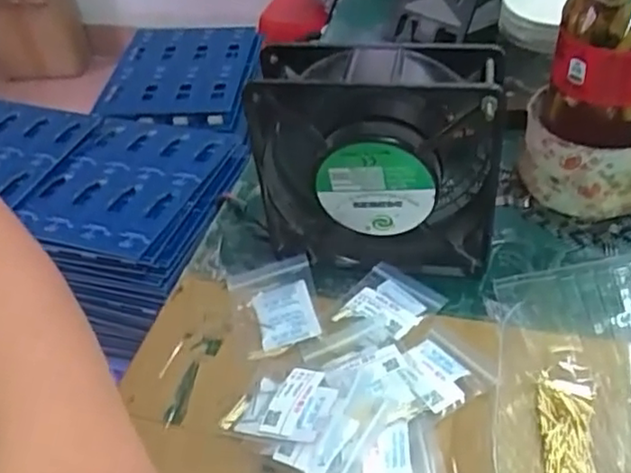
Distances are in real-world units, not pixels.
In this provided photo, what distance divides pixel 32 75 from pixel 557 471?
2.195 m

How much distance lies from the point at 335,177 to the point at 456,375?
0.112 meters

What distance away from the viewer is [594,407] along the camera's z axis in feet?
0.913

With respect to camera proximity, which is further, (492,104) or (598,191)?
(598,191)

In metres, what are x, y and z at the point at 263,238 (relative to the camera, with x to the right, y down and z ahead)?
(-0.031, 0.001, 0.394)

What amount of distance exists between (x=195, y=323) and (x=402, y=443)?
0.432 feet

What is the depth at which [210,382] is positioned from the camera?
323mm

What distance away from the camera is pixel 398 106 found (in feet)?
1.046

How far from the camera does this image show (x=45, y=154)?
2.200ft

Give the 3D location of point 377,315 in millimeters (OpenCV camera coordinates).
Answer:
(32, 41, 331)

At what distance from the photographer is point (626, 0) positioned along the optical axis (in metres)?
0.311

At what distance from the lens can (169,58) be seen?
81.0 cm

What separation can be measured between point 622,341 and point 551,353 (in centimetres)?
3.7

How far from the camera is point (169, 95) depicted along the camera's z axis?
758mm

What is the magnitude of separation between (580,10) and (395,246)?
157mm

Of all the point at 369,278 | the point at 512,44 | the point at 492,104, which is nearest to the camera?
the point at 492,104

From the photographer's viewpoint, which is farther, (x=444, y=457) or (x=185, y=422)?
(x=185, y=422)

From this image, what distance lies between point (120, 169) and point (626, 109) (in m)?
0.483

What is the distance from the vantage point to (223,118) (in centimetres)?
74.4

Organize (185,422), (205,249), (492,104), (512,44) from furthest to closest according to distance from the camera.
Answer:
1. (512,44)
2. (205,249)
3. (185,422)
4. (492,104)

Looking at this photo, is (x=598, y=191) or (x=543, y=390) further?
(x=598, y=191)

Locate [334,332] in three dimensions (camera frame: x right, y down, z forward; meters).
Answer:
(0.010, 0.048, 0.328)

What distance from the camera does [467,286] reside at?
0.353 meters
